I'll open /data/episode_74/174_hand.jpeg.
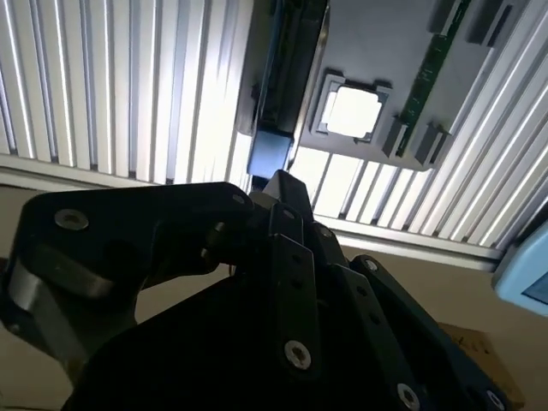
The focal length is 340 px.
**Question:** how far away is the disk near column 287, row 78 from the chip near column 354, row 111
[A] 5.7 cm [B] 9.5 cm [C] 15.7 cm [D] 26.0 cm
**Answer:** C

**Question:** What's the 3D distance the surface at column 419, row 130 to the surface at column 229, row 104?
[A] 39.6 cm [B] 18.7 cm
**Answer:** B

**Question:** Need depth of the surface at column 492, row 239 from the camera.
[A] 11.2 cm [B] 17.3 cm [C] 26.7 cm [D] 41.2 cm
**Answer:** D

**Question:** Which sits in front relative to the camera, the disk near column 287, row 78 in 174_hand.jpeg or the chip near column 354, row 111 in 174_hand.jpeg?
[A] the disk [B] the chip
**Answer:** A

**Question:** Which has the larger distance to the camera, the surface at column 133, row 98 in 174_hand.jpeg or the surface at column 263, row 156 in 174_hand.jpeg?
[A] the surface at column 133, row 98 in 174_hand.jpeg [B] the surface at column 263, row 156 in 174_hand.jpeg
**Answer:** A

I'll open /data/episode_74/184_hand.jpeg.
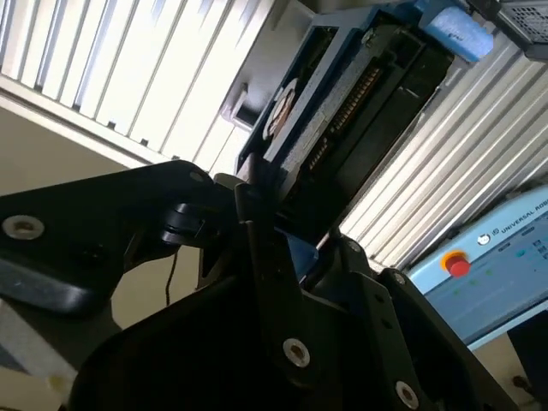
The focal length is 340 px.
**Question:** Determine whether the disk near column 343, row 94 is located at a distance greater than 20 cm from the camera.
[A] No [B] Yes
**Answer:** A

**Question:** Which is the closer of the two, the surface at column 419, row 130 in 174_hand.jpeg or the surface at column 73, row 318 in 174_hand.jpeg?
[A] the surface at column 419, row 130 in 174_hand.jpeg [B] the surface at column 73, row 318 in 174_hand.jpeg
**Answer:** B

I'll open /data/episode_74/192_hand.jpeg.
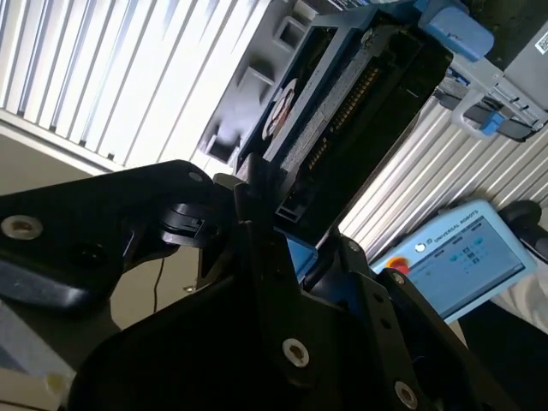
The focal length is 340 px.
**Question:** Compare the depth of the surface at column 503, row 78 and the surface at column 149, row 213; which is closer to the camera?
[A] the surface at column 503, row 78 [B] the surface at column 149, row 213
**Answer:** B

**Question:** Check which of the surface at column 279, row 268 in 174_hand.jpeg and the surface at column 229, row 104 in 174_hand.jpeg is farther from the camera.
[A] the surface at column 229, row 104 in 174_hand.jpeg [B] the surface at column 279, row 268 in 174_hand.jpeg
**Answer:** A

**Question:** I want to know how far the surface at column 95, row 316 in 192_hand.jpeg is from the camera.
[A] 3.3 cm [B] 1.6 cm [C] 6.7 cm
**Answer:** C

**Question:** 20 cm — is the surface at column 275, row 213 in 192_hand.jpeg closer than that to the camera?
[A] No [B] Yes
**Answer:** B

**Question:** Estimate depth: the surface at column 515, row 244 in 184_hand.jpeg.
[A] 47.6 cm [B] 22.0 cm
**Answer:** A

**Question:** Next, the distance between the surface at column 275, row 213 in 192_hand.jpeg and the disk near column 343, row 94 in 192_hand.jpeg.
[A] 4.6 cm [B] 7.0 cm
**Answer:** A

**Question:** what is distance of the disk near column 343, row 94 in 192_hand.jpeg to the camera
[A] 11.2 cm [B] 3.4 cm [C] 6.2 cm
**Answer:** A

